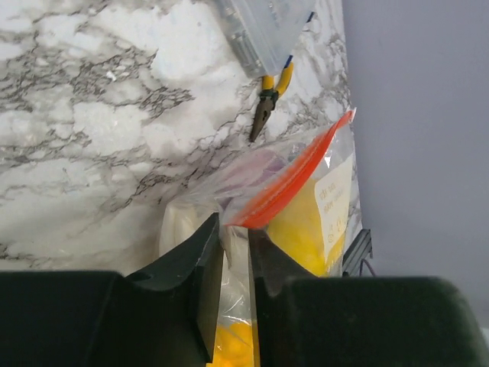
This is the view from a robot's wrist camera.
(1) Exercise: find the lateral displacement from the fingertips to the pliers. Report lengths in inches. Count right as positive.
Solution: +1.6
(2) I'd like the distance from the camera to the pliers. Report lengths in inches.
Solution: 16.2
